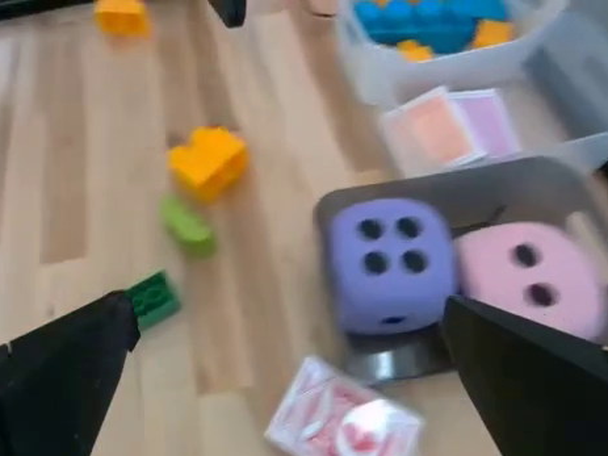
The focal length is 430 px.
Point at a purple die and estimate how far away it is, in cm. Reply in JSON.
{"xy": [394, 264], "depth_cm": 28.4}
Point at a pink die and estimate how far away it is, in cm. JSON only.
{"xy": [528, 270], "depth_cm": 27.4}
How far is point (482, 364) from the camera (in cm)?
9.1
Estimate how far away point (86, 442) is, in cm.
8.4
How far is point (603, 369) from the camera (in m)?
0.067
